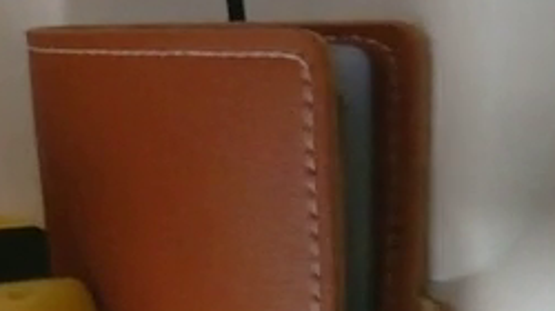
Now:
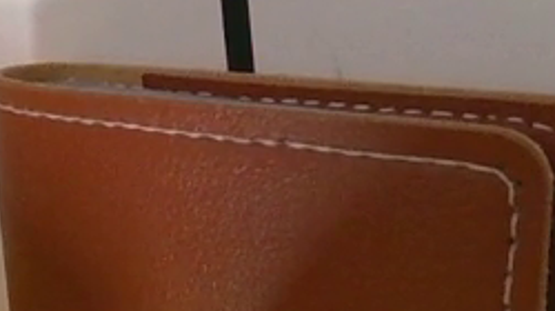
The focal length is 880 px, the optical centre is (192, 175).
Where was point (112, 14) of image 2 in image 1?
out of view
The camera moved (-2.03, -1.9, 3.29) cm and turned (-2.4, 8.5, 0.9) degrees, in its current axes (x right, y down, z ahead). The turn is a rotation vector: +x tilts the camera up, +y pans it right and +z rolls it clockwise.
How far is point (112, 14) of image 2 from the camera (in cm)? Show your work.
In image 1: out of view, so can't triangulate
Estimated depth ≈ 11.9 cm
